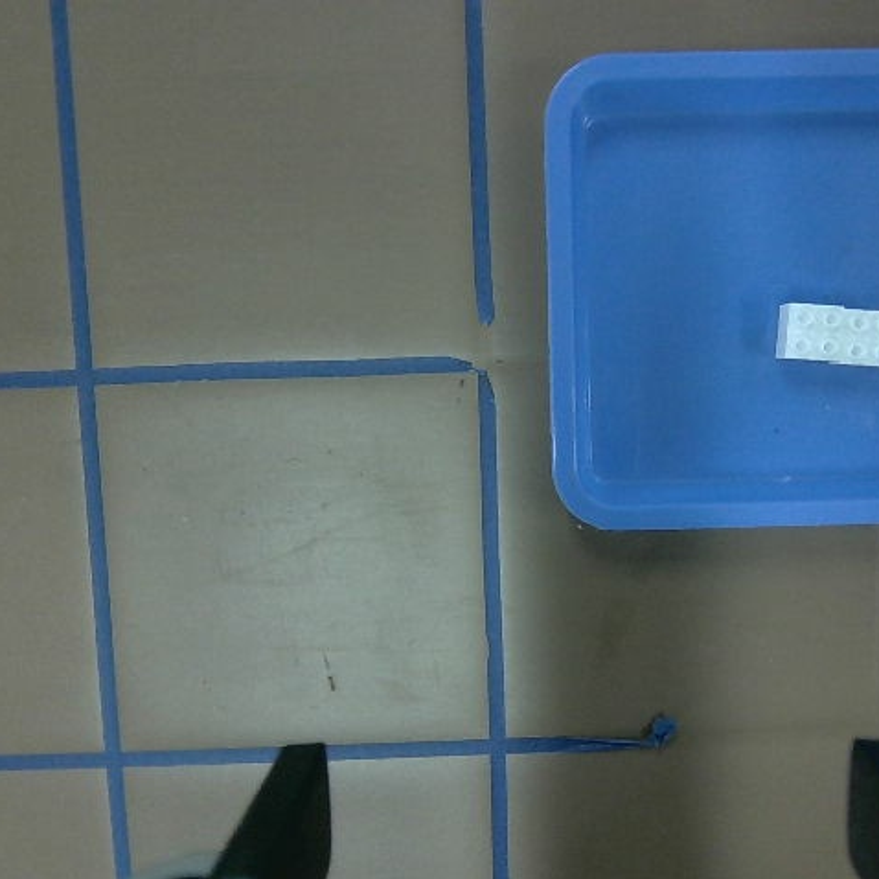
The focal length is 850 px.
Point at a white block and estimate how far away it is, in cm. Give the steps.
Position in the image: (819, 331)
Edge pixels: (834, 364), (840, 307)
Span in pixels = √((840 − 834)² + (364 − 307)²) = 57 px
Real span ≈ 3.3 cm
Distance from the camera = focal length × real span / span in pixels = 850 × 3.3 / 57 = 49.2 cm
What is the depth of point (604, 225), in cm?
50.4
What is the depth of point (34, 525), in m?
0.517
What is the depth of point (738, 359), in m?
0.512
